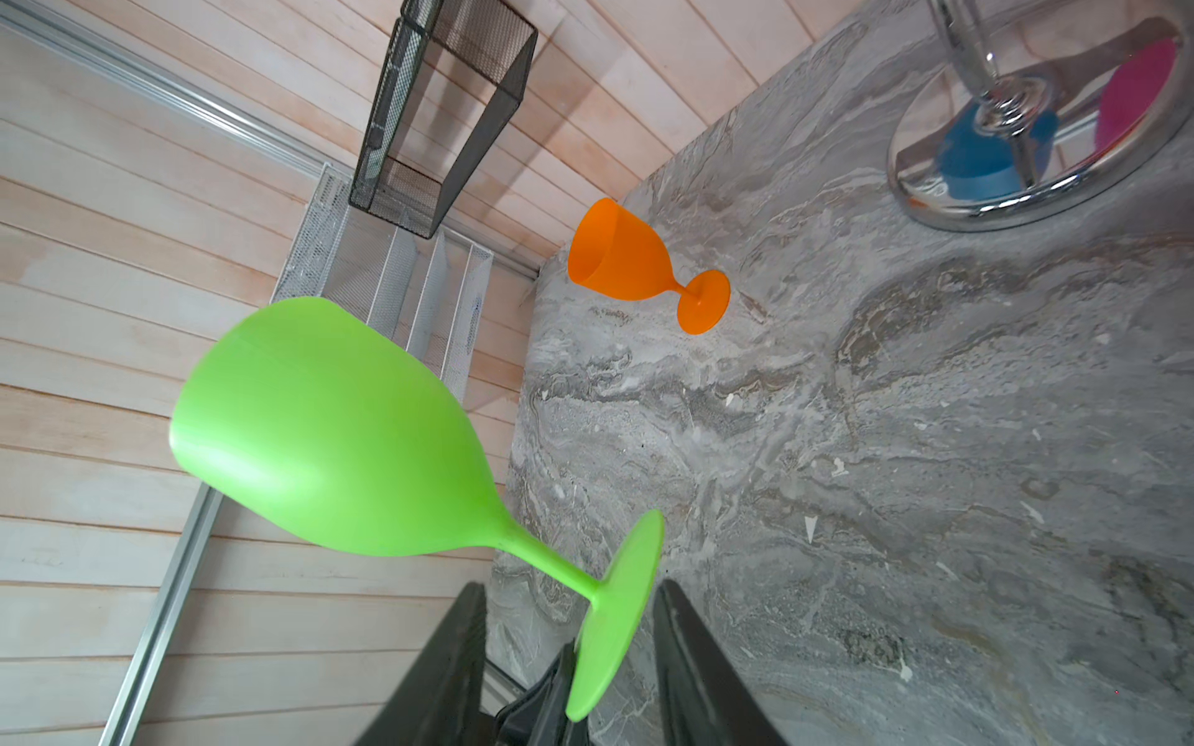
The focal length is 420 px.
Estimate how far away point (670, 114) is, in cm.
60.1
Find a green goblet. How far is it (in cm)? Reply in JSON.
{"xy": [317, 423], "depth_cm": 14.1}
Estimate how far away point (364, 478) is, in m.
0.142
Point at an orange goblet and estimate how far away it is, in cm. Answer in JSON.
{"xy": [619, 262], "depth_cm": 39.0}
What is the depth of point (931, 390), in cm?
29.1
